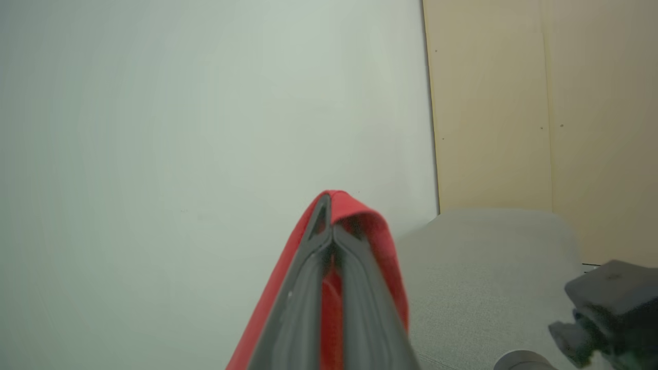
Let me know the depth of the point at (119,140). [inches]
approx. 15.9 inches
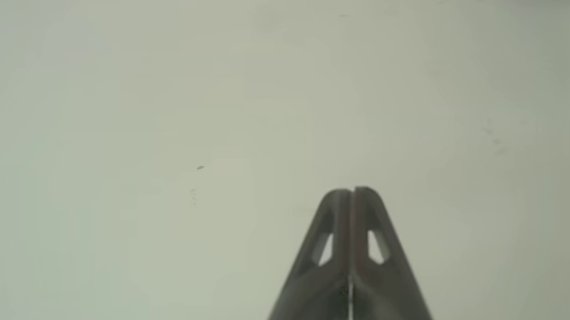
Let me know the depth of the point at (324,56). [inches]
approx. 18.9 inches
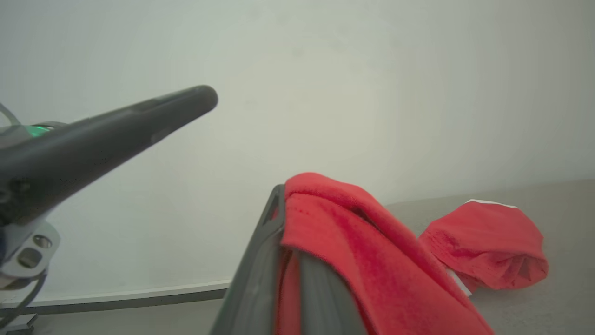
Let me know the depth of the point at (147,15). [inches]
approx. 18.4 inches
